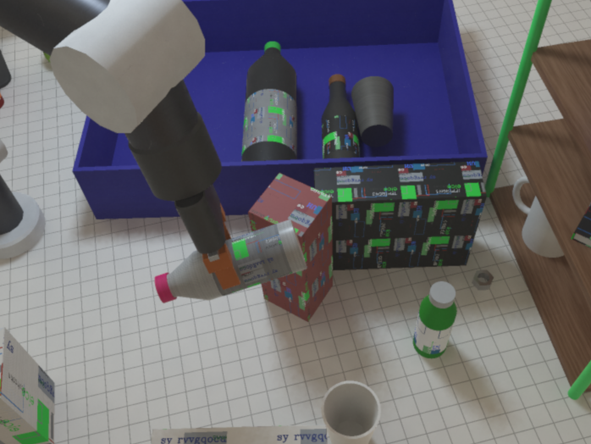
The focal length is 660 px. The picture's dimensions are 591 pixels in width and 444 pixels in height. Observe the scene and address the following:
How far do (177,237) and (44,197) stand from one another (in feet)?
0.82

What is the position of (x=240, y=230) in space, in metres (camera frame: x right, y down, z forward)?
(-0.085, 0.014, 1.035)

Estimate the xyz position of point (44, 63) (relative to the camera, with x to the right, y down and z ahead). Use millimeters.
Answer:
(-492, -309, 1294)

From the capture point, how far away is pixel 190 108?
0.56 m

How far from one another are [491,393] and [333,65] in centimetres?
66.7

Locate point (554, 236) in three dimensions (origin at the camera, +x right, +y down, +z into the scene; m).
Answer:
(0.360, 0.021, 0.923)

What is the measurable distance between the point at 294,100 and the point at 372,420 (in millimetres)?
552

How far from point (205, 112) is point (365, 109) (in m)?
0.30

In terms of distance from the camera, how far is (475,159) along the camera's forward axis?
945 mm

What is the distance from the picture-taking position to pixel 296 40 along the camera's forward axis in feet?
4.13

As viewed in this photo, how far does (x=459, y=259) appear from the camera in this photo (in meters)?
0.96

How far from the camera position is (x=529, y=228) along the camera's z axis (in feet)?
3.13

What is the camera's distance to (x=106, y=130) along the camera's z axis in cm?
110.3

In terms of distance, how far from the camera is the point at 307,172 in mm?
968

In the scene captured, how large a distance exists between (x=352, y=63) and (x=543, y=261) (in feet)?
1.70

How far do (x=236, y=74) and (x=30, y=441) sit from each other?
0.72 meters

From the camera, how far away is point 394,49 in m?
1.26

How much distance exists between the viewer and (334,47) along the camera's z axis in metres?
1.27
